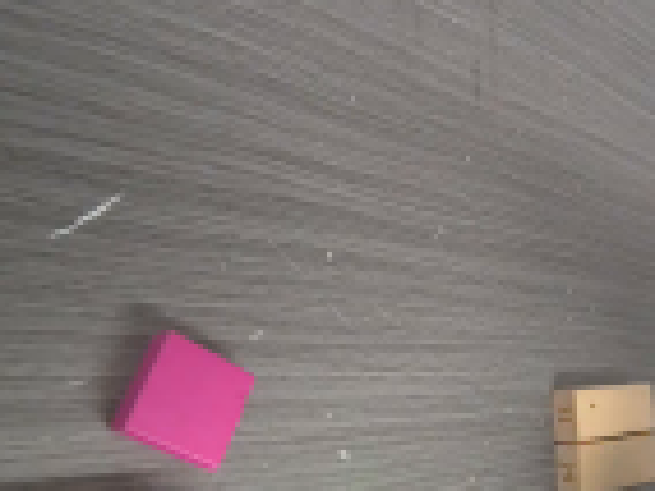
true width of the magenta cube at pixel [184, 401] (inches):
1.2
